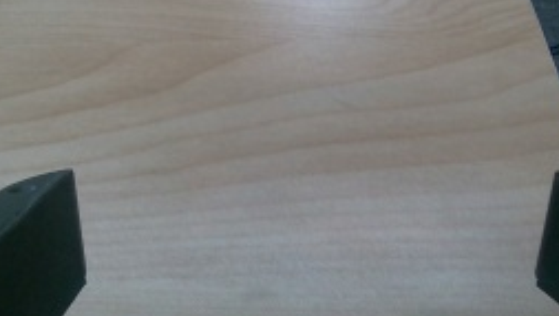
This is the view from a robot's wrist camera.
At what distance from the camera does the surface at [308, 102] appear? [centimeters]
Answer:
15.7 cm
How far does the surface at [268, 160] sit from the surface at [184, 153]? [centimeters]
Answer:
2.6 cm
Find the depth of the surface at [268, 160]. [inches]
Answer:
5.8 in
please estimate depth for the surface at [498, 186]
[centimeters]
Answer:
14.1 cm
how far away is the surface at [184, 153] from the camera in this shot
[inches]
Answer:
5.8 in
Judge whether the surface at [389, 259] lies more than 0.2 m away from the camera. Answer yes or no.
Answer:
no
